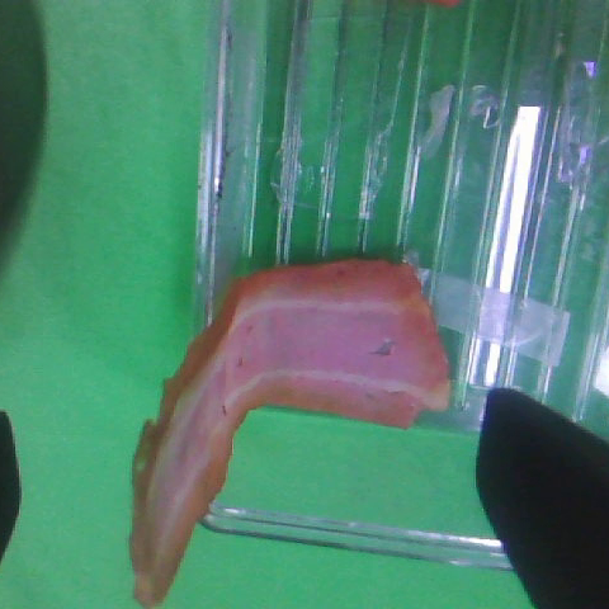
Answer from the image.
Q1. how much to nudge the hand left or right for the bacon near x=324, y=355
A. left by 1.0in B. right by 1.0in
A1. B

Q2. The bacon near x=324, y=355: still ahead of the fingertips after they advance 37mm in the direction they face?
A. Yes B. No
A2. A

